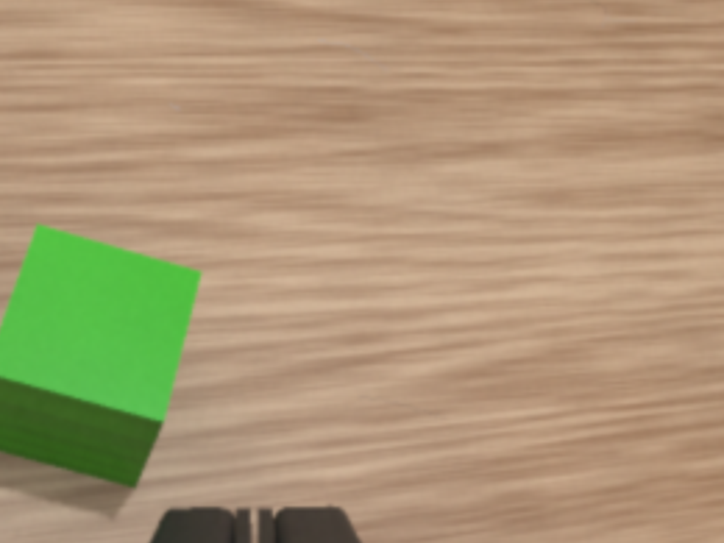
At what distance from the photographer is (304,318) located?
199mm

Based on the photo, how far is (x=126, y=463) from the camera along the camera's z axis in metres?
0.168

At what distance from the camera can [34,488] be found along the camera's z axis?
0.556ft

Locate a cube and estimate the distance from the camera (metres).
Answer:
(87, 357), 0.156 metres

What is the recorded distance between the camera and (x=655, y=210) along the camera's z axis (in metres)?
0.237

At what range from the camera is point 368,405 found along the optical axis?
19.4cm

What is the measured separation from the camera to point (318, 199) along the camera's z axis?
213mm

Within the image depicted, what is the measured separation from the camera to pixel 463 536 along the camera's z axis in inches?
7.39
